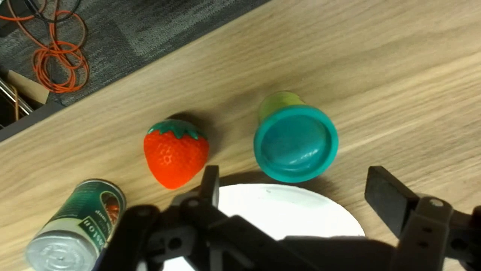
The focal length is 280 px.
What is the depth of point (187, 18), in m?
1.171
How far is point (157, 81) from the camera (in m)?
0.202
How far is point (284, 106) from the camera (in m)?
0.166
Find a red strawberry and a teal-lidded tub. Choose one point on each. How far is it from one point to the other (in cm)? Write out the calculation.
Red strawberry: at (174, 160), depth: about 18.4 cm
Teal-lidded tub: at (295, 143), depth: about 17.1 cm
Offset across the image: about 7.9 cm
Depth offset = 18.4 - 17.1 = 1.3 cm
Straight-line distance = sqrt(offset across the image^2 + depth offset^2) = sqrt(7.9^2 + 1.3^2) = 8.0 cm
